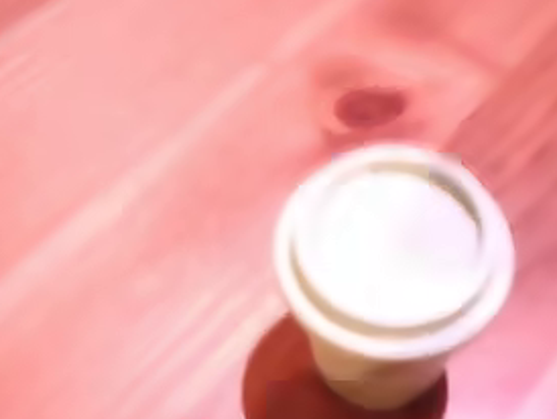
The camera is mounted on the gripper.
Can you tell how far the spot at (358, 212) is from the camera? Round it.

about 14 cm

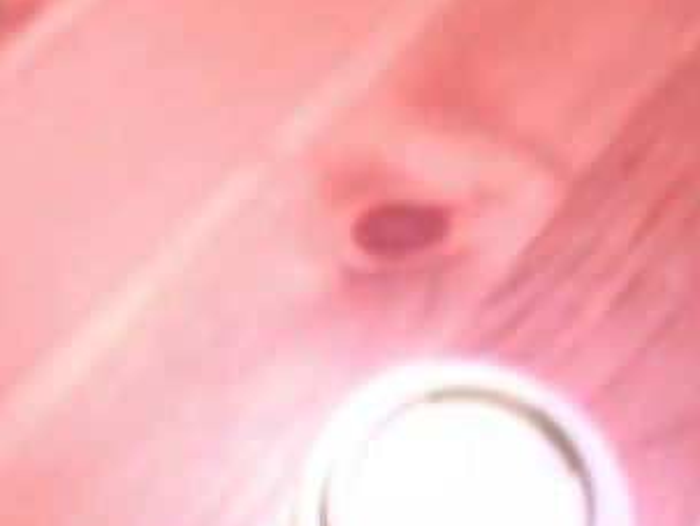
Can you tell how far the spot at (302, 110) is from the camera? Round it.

about 18 cm

